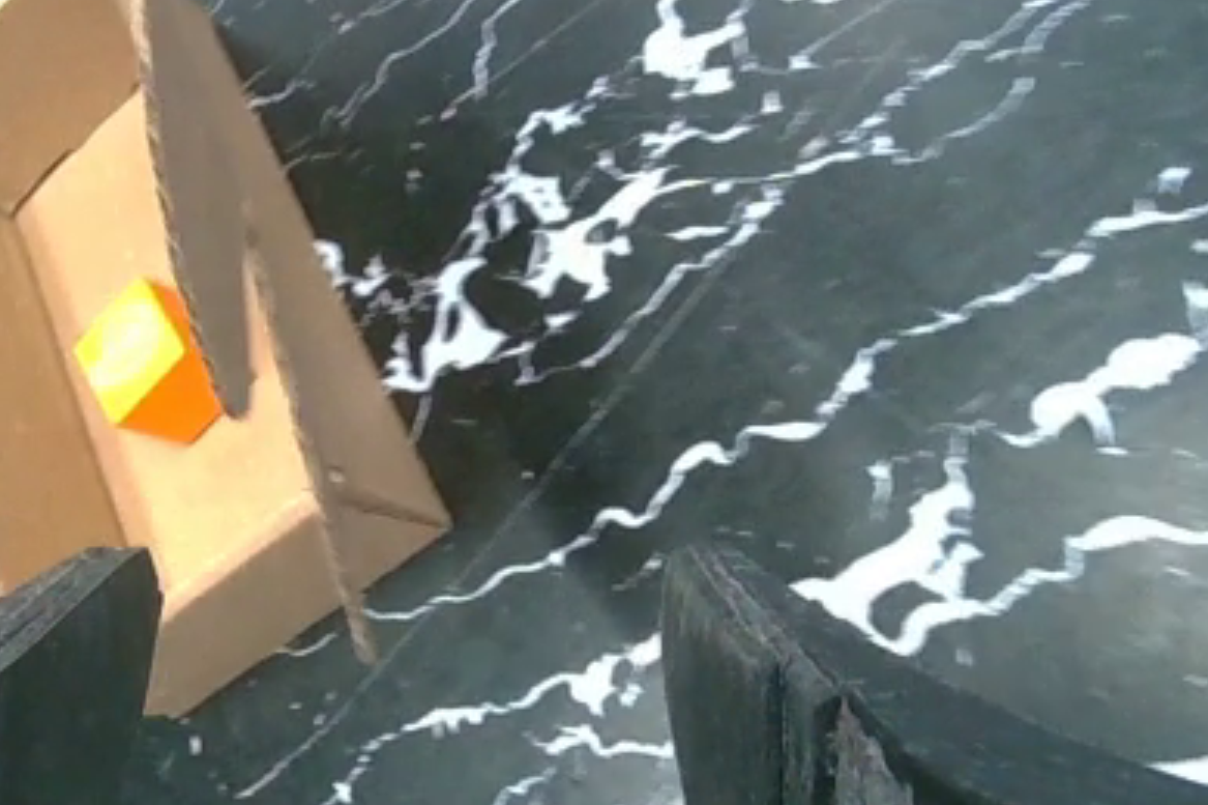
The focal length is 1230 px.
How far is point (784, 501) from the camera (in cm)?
24.9
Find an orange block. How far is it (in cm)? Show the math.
Position in the image: (141, 362)
Endpoints: (116, 302), (187, 444)
Span in pixels = √((187 - 116)² + (444 - 302)²) = 159 px
Actual span ≈ 4.1 cm
Distance = focal length · actual span / span in pixels = 1230 · 4.1 / 159 = 31.7 cm
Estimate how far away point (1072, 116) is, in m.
0.236
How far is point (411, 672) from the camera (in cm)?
28.4
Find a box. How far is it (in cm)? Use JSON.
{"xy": [17, 188], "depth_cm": 37.9}
